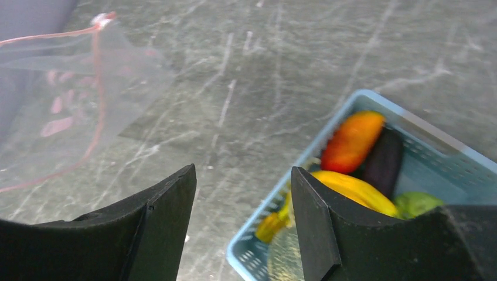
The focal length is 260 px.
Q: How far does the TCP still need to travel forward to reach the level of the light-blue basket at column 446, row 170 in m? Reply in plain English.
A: About 0.112 m, forward only.
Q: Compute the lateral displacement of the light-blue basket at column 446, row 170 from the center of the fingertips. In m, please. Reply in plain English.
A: Maybe 0.273 m right.
